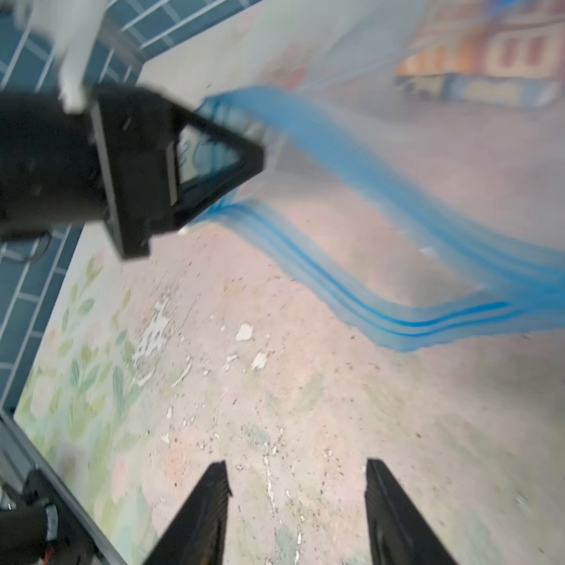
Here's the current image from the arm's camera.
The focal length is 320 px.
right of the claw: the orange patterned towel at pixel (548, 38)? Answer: Yes
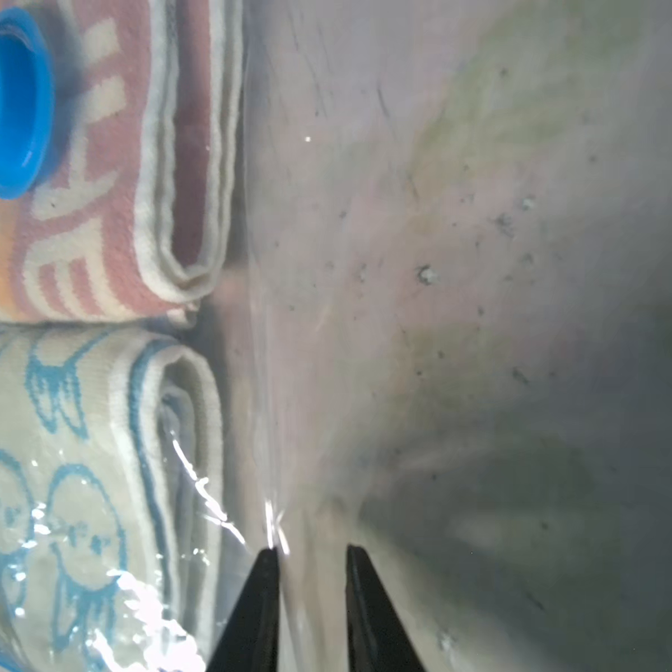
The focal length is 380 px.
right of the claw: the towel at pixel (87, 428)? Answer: No
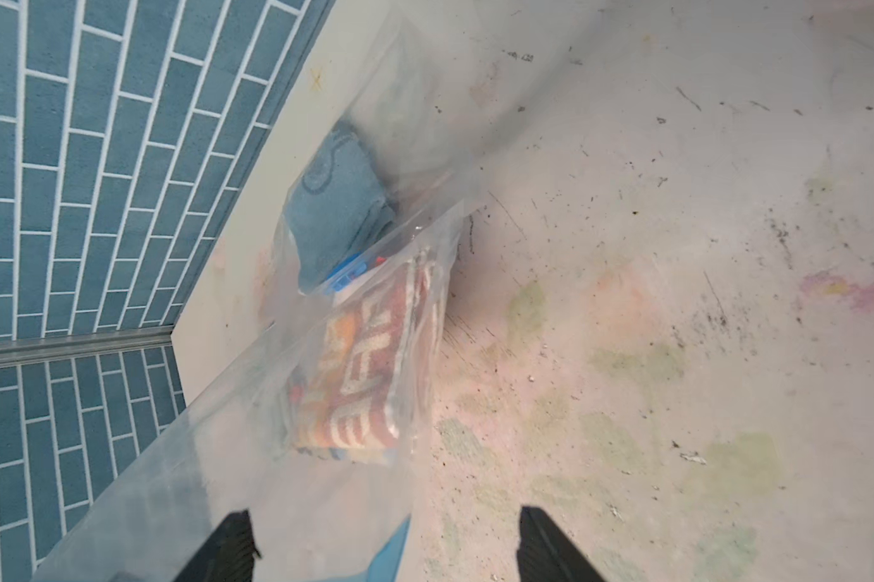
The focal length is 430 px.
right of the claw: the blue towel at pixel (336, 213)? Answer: No
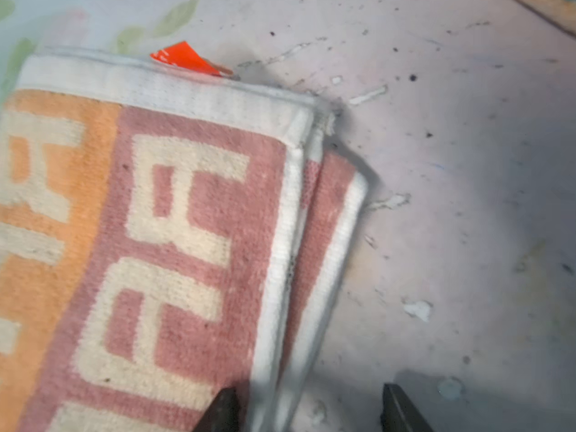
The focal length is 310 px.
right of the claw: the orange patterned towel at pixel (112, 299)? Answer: No
